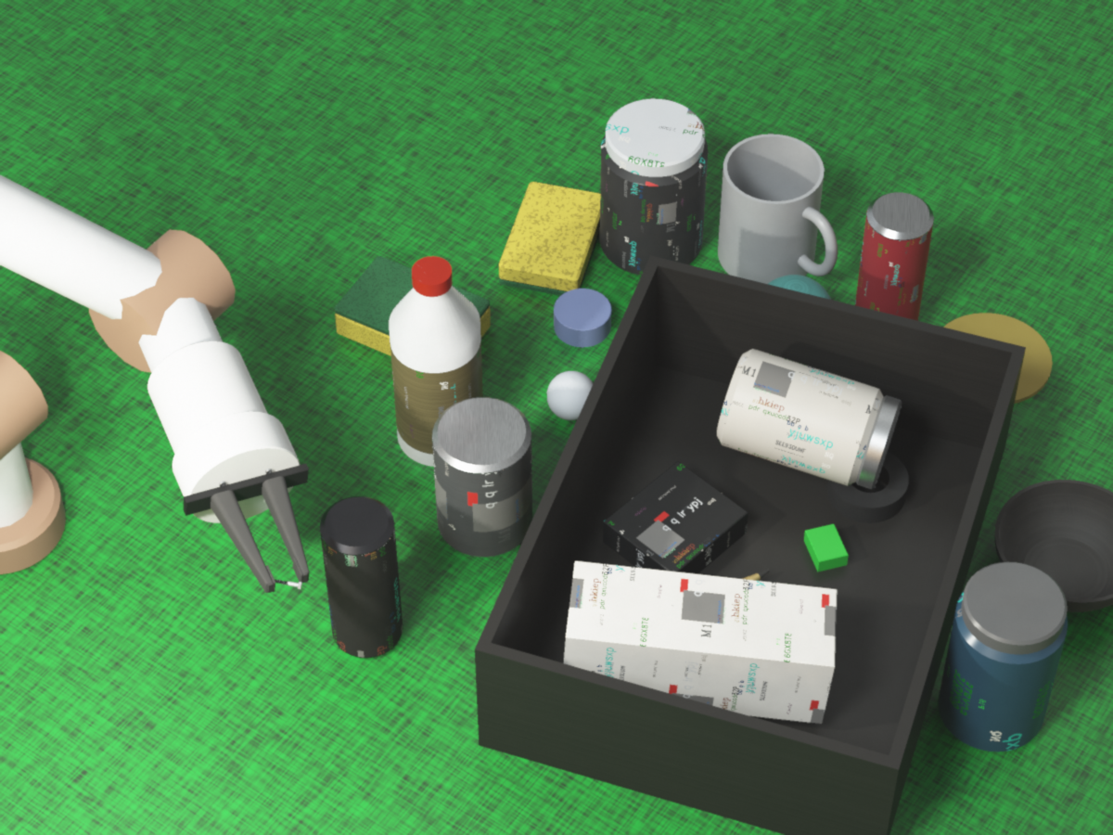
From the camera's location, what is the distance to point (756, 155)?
2.113m

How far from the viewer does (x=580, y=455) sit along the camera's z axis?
1.869 m

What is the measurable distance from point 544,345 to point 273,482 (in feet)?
1.270

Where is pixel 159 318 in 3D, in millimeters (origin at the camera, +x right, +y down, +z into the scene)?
(-286, -71, 1814)

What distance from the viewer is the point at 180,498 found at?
6.480 feet

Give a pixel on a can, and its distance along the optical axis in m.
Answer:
(362, 576), 1.795 m

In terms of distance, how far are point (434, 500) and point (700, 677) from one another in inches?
11.63

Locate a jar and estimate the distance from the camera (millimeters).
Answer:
(808, 419), 1903 millimeters

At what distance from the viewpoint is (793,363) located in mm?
1933

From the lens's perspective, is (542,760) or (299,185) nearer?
(542,760)

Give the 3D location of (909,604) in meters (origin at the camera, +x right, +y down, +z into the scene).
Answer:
(0.267, 0.141, 1.903)

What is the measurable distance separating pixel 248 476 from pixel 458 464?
175 mm

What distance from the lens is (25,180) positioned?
7.246 ft

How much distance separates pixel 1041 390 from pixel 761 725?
494 millimetres

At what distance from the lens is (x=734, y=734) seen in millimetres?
1704

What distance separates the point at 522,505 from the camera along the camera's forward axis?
6.259 ft

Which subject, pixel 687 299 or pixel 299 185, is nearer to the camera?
pixel 687 299

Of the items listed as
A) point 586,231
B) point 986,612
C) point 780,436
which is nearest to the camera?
point 986,612

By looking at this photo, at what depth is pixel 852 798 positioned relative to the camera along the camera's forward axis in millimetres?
1713
